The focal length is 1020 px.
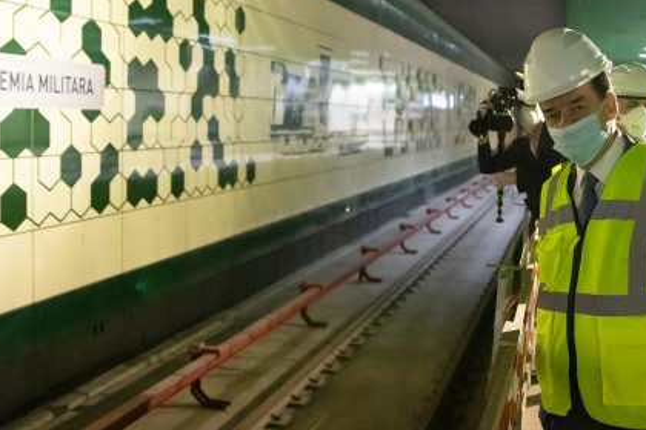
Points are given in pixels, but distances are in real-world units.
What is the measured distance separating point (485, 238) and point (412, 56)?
4.40 metres

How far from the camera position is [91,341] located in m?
6.85

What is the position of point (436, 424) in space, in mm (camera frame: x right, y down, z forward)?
(727, 1350, 6561)

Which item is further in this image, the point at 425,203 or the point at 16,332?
the point at 425,203

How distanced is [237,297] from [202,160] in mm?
1742

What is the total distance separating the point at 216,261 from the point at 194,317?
591 mm

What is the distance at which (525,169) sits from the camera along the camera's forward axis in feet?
20.6

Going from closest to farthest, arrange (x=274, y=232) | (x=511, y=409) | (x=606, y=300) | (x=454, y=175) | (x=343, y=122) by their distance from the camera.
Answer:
1. (x=606, y=300)
2. (x=511, y=409)
3. (x=274, y=232)
4. (x=343, y=122)
5. (x=454, y=175)

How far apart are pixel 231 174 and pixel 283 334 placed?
4.98 ft

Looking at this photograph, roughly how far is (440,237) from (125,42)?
9652mm

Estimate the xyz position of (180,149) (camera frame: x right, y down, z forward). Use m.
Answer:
(-1.12, -0.52, 8.05)

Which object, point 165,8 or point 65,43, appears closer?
point 65,43

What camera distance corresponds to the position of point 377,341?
28.9ft

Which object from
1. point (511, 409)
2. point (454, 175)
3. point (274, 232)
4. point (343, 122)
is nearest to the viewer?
point (511, 409)

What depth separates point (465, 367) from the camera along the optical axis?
8.22 metres

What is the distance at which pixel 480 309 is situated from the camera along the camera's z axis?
10267 mm

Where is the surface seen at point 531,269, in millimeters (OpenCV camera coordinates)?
(1057, 277, 5184)

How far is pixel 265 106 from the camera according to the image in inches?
398

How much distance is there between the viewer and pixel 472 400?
7350 millimetres

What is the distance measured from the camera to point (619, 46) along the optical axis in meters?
24.8

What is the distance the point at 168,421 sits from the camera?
20.8 ft

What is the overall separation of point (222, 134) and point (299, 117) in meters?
2.54

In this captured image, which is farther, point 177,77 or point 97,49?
point 177,77
